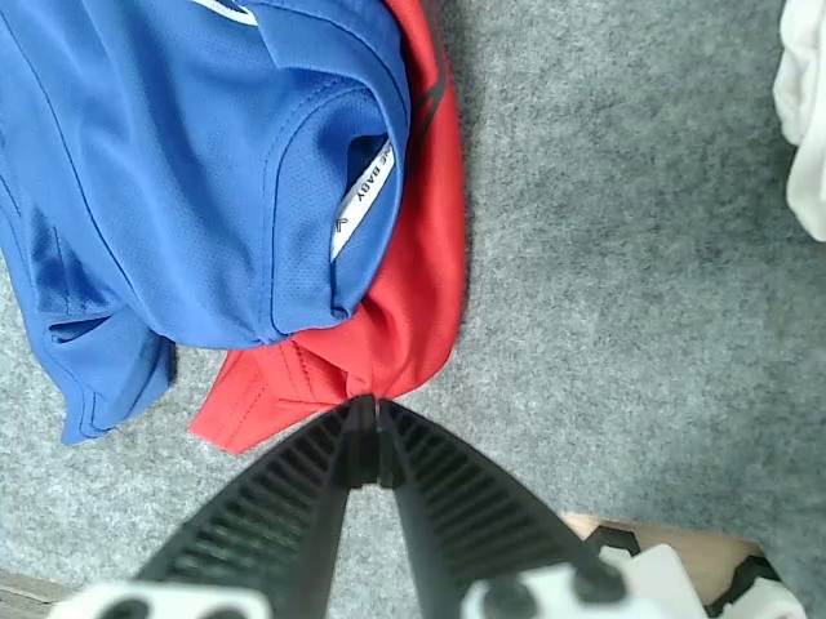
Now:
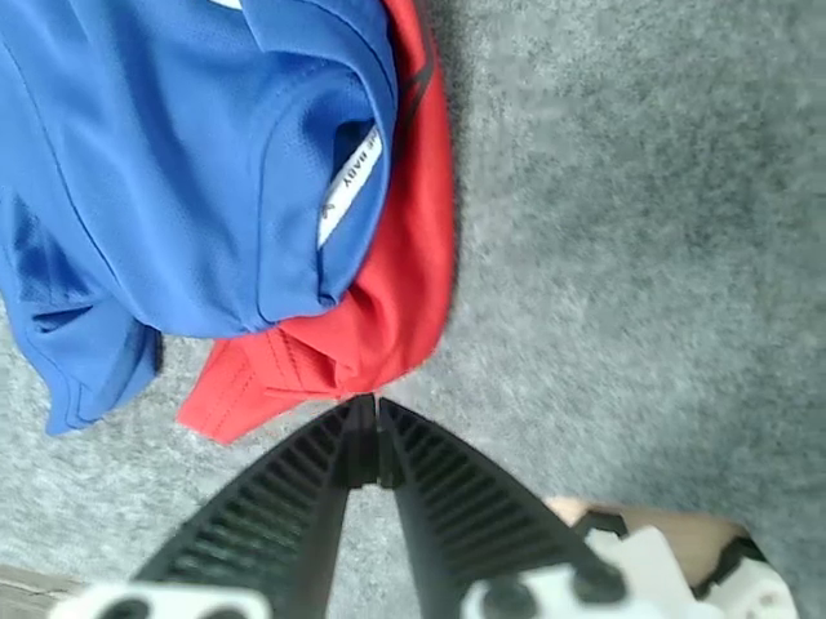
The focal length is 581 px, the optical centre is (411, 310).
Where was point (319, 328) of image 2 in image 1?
[332, 340]
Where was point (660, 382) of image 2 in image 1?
[671, 398]
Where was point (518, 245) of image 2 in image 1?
[528, 259]
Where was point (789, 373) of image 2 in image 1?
[801, 390]
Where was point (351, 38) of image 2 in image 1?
[365, 56]
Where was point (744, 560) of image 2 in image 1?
[758, 580]
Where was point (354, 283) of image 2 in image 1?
[366, 295]
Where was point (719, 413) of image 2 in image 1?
[731, 429]
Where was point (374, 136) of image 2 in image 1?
[387, 151]
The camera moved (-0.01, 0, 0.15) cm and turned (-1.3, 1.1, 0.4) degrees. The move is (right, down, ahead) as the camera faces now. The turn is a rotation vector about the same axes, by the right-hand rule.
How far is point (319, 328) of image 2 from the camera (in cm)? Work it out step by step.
In image 1: (332, 340)
Lens distortion: small
Corrected for the turn = (332, 340) rotated by (1.3, -1.1, -0.4) degrees = (321, 327)
Disparity in x = 321 - 319 = 2 px, too small to triangulate
Depth by eye ≈ 18.6 cm
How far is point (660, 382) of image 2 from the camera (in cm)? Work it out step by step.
In image 1: (671, 398)
Lens distortion: small
Corrected for the turn = (671, 398) rotated by (1.3, -1.1, -0.4) degrees = (657, 382)
Disparity in x = 657 - 660 = -3 px, too small to triangulate
Depth by eye ≈ 21.5 cm
